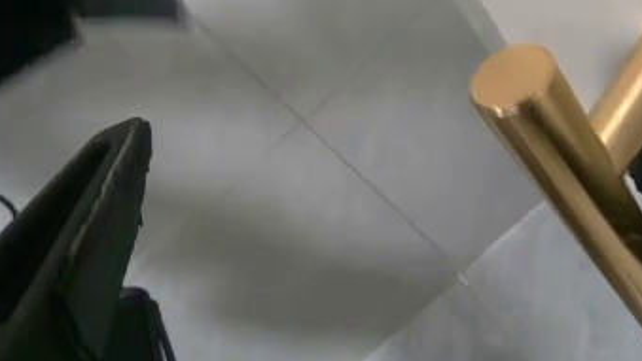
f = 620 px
[INFO] point (362, 199) distance to camera: 0.72 metres
[INFO] lens-to-point (171, 121) distance: 0.59 metres
[INFO] spatial distance point (171, 67) to point (124, 89): 0.05 metres
[INFO] camera range to point (366, 292): 0.83 metres
[INFO] point (190, 222)-point (171, 67) closer to camera: point (171, 67)
[INFO] front-most of point (317, 307), point (124, 89): point (124, 89)
